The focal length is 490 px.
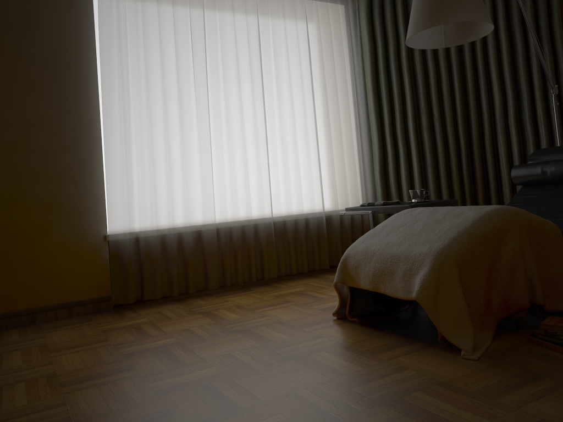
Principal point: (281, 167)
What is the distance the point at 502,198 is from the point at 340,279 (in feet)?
7.21

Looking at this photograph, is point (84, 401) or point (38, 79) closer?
point (84, 401)

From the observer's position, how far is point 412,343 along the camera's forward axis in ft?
6.38

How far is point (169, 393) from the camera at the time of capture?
1.64m

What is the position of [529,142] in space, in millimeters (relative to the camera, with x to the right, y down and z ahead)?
(1906, -190, 3737)

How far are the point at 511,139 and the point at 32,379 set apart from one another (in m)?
3.53

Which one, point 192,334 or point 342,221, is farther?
point 342,221

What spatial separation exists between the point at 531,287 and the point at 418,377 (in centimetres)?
76

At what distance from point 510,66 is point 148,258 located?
3.05 meters

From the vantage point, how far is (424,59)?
4015 mm

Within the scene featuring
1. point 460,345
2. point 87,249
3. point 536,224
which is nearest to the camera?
point 460,345

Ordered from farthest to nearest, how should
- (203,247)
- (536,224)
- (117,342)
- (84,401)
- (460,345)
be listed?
(203,247)
(117,342)
(536,224)
(460,345)
(84,401)

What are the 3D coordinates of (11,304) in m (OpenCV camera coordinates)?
(-1.56, 0.79, 2.80)

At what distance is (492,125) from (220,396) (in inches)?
126

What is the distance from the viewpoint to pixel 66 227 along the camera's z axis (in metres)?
2.98

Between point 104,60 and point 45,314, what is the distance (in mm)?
1593

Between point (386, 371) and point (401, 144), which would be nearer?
point (386, 371)

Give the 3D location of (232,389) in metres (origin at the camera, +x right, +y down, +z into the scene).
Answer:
(-0.16, 0.75, 1.63)

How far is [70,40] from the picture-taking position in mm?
3090

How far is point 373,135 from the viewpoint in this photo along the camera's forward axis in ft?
13.3

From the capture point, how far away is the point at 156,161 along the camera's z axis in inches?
127

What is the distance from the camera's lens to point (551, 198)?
277 cm

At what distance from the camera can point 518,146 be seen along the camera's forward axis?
12.3 ft
